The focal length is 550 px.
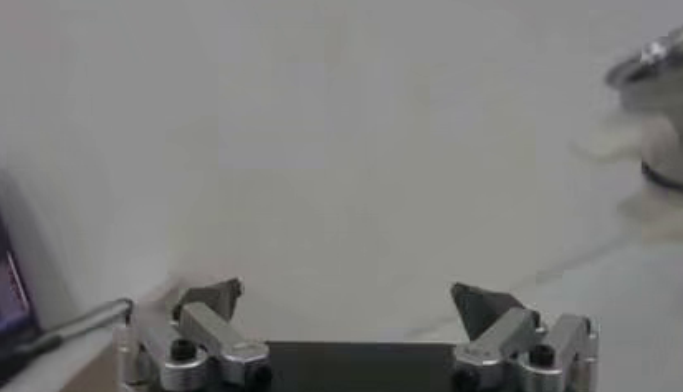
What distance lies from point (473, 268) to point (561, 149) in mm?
174

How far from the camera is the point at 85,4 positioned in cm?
66.6

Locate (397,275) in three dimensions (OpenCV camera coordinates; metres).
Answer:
(0.069, 0.097, 0.681)

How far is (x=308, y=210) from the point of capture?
0.680m

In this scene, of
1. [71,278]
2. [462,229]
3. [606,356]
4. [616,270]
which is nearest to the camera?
[606,356]

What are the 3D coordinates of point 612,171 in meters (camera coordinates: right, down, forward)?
(0.313, -0.029, 0.635)

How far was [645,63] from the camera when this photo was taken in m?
0.428

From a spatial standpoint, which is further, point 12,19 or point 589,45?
point 12,19

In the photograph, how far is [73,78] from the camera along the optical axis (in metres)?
0.682

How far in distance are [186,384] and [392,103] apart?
0.535 m

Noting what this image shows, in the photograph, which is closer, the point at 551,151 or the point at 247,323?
the point at 551,151

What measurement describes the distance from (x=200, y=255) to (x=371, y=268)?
219 mm

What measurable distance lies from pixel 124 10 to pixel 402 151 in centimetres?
39.0

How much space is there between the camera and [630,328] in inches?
19.71

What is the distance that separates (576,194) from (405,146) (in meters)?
0.206

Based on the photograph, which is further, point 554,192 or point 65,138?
point 65,138

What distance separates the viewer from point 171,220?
698 millimetres

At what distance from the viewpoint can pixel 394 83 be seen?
645 millimetres

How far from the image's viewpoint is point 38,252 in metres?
0.720

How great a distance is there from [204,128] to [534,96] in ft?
1.316

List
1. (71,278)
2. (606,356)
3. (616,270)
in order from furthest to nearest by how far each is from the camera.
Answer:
(71,278)
(616,270)
(606,356)

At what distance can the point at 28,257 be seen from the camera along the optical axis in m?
0.721

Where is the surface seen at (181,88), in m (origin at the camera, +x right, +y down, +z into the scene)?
(-0.202, -0.135, 0.671)
